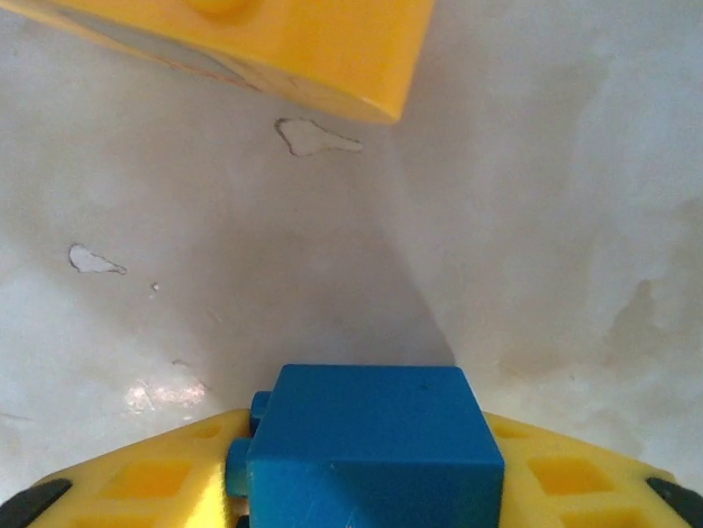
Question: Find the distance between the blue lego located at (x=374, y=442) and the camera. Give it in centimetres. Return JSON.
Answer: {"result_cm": 6.9}

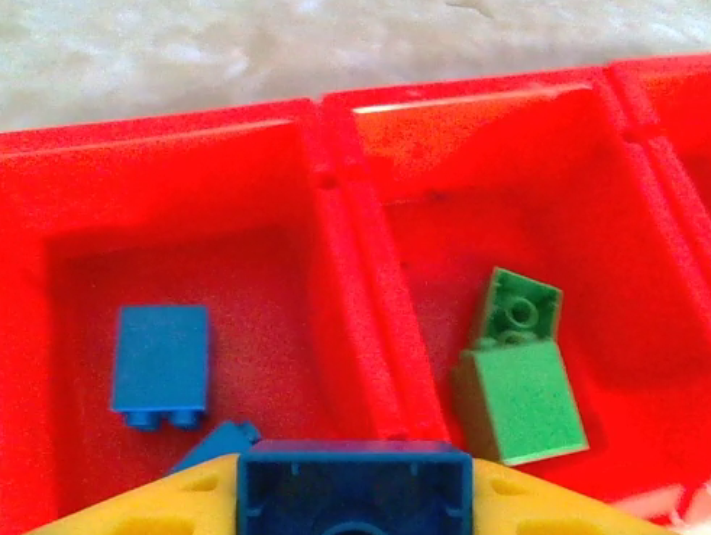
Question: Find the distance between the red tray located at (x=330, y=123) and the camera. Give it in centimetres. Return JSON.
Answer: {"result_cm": 20.1}

